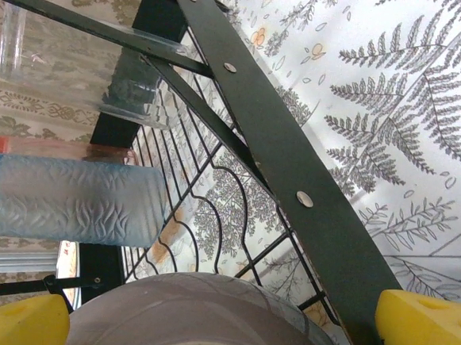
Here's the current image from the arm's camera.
gripper approach distance the blue tumbler = 161 millimeters
the blue tumbler sideways correction = Left: 121 millimeters
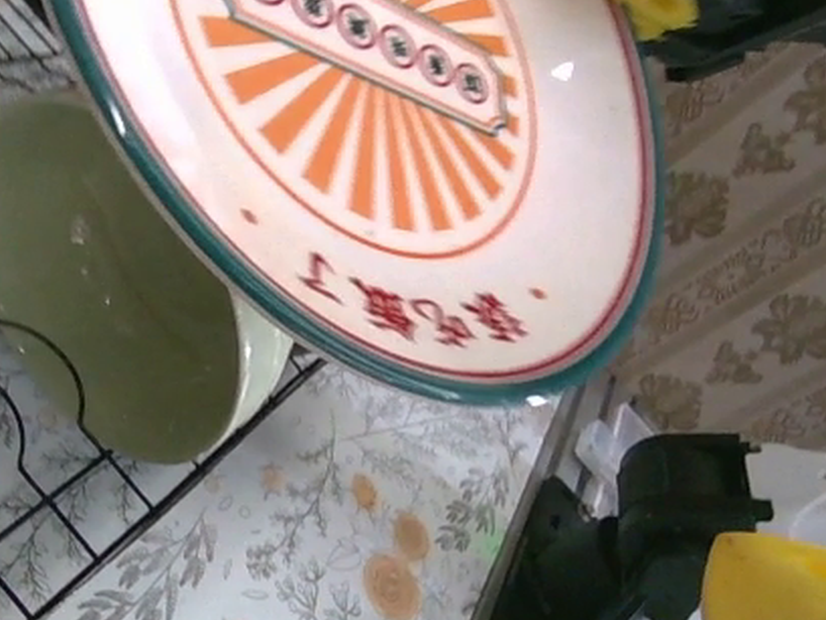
gripper approach distance the green bowl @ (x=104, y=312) = 248 millimeters
the green bowl sideways correction = Left: 91 millimeters
